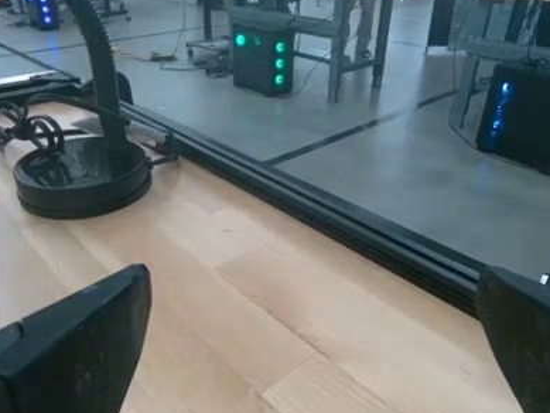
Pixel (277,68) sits 3.38 m from the camera.
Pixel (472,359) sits 0.28 m from the camera.
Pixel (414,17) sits 4.90 m from the camera.
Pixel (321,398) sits 0.25 m from the camera.
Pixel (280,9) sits 3.66 m from the camera.
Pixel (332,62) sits 3.34 m from the camera.
